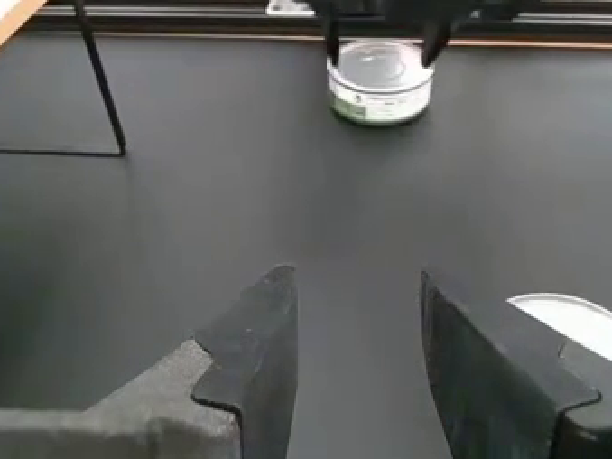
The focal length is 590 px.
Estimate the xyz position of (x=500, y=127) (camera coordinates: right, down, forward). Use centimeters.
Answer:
(15.5, -8.2, 46.3)

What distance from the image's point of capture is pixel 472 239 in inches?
14.85

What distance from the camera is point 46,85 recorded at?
539 millimetres

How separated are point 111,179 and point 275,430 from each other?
15.13 inches

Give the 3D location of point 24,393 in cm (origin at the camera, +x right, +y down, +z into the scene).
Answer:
(-14.8, 8.6, 31.0)

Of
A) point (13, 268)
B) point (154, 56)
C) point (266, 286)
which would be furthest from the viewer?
point (154, 56)

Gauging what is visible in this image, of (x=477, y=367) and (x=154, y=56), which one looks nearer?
(x=477, y=367)

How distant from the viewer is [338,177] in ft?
1.397

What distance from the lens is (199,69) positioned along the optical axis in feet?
1.803

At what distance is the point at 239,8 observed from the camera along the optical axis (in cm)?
61.3

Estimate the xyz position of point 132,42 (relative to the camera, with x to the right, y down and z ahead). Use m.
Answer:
(-0.180, -0.194, 0.596)

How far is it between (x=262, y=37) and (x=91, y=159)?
0.763 feet

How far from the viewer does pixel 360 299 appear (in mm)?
347

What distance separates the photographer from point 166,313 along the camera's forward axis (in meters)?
0.345

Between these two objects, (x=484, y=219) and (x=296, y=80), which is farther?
(x=296, y=80)

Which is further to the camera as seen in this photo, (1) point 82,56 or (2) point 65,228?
(1) point 82,56

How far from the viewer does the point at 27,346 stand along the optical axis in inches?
13.06

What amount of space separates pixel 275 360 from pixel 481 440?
0.030 m

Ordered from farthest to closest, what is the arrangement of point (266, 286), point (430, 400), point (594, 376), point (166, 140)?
point (166, 140) > point (430, 400) > point (266, 286) > point (594, 376)

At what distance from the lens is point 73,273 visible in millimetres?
370

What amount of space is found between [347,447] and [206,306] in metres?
0.116

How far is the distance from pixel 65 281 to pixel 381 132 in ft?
0.844

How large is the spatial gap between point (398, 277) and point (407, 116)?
0.529ft
